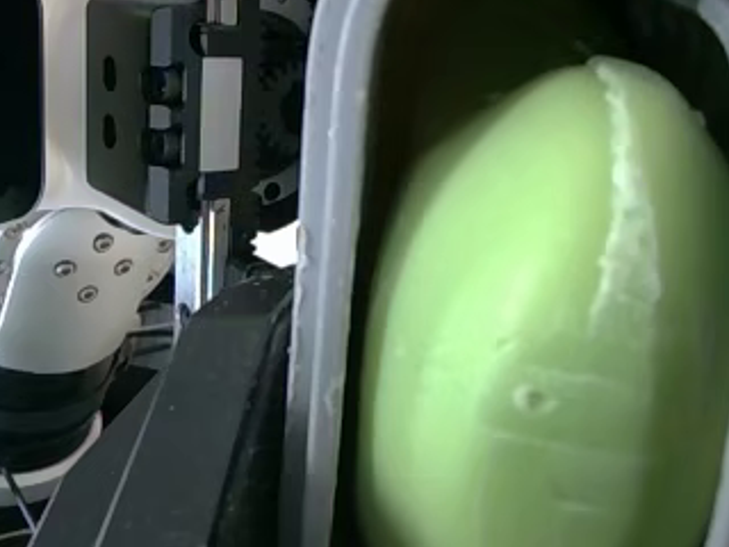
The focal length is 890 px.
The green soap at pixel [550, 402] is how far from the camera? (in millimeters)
55 millimeters

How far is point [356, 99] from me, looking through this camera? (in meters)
0.060 meters

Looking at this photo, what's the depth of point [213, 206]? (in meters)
0.153 meters

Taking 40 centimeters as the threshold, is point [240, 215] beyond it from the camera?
no

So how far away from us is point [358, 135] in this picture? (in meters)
0.061 meters

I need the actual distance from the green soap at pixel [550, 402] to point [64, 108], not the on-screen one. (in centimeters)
12.3 centimeters

